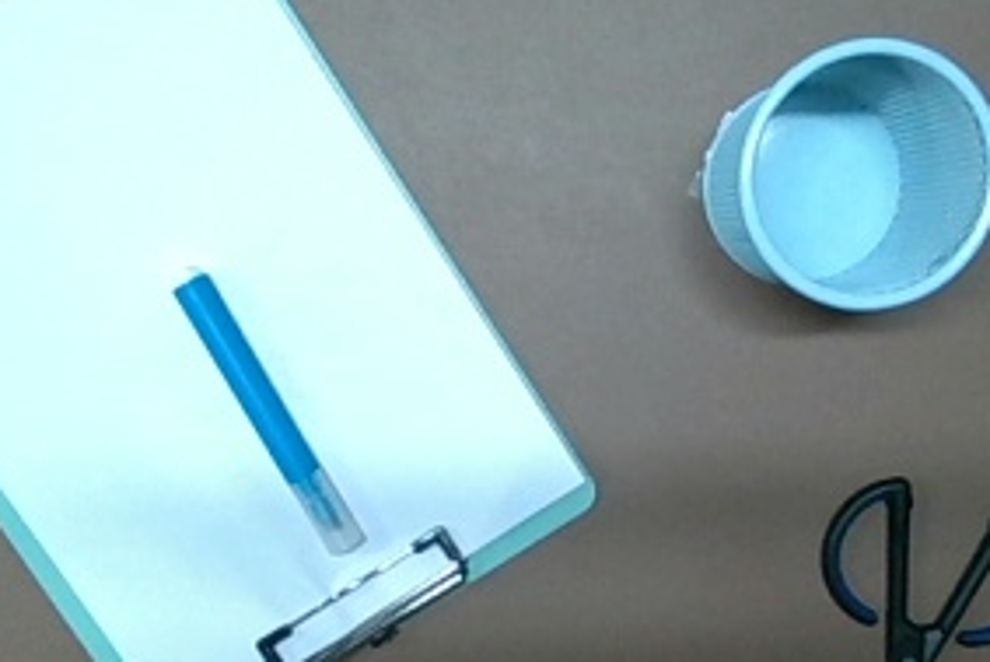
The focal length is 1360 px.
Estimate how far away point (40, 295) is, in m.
0.559
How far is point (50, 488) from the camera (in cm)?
57.2
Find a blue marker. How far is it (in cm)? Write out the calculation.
Location: (257, 408)
Edges: (189, 281), (351, 552)
Size in the image = sqrt((351 - 189)^2 + (552 - 281)^2) = 316 px
Real size ≈ 12.9 cm
Distance = focal length * real size / size in the image = 1360 * 12.9 / 316 = 55.5 cm
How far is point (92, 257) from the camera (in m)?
0.556
